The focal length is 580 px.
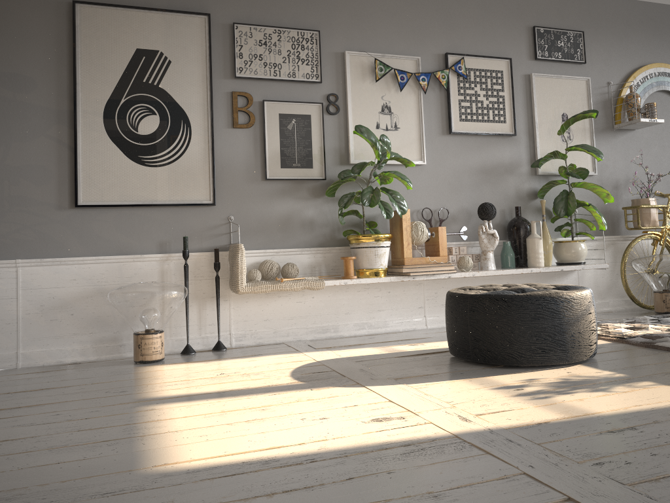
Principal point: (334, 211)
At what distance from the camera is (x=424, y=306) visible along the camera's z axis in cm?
410

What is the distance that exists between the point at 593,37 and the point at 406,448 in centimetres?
428

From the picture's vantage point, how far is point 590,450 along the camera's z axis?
1.58 meters

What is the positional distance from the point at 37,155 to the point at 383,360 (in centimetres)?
228

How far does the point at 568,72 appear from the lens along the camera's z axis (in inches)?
185

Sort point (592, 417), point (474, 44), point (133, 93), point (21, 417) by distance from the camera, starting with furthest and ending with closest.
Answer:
point (474, 44), point (133, 93), point (21, 417), point (592, 417)

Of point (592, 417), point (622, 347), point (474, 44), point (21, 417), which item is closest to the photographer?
point (592, 417)

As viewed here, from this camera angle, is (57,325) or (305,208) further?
(305,208)

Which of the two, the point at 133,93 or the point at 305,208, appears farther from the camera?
the point at 305,208

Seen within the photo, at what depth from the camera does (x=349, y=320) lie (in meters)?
3.90

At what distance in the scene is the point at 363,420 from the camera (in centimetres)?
194

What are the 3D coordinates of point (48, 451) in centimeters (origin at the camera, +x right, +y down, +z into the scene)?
(-87, 73, 176)

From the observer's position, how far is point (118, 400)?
236 cm

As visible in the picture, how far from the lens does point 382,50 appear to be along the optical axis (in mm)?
4145

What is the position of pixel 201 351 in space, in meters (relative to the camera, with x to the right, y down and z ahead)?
(-0.81, 0.84, 3.49)

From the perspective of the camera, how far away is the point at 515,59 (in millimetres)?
4534

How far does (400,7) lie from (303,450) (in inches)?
134

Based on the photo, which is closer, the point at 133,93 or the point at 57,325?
the point at 57,325

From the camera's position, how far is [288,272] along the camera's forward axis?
361 centimetres

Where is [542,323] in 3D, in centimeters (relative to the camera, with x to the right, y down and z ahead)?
(93, 50, 260)

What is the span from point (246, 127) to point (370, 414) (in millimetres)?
2255

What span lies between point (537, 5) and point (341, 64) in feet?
5.93

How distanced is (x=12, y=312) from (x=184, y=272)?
0.95 metres
